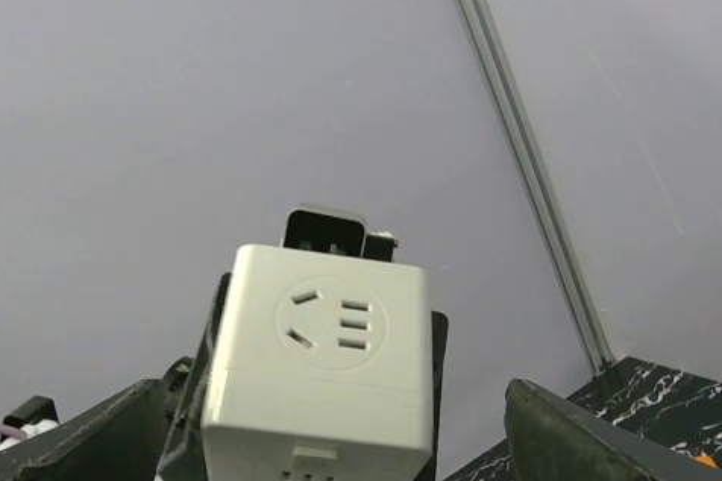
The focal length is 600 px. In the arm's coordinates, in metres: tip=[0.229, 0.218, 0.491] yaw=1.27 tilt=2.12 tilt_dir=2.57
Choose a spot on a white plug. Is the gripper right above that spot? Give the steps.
White plug: pixel (319, 393)
Going straight down, the gripper lands at: (339, 409)
Gap right in the picture: about -0.004 m
Gap up in the picture: about 0.004 m
Picture right, in the arm's axes = (cos(yaw), sin(yaw)) = (cos(1.27), sin(1.27)) = (0.296, 0.955)
Picture up, in the arm's axes = (-sin(yaw), cos(yaw)) = (-0.955, 0.296)
Move = gap right * picture right + gap up * picture up = -0.004 * (0.296, 0.955) + 0.004 * (-0.955, 0.296) = (-0.005, -0.003) m
New position = tip + move = (0.229, 0.218) + (-0.005, -0.003) = (0.224, 0.215) m
Length of the move = sqrt((-0.005)^2 + (-0.003)^2) = 0.006 m
Lined up (within 0.02 m)? 0.006 < 0.02, so yes
